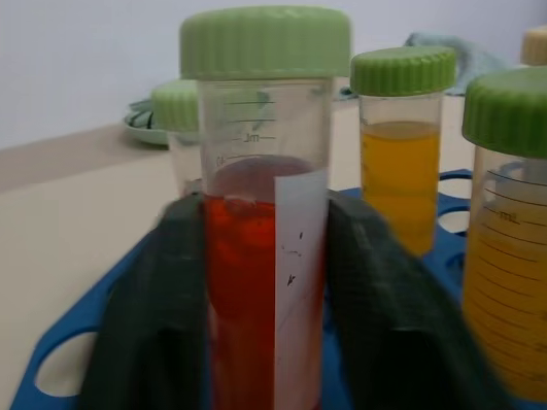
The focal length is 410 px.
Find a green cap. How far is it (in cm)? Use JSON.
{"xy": [266, 42], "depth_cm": 6.8}
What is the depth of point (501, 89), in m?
0.081
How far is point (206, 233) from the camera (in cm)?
8.4
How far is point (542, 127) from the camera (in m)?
0.074
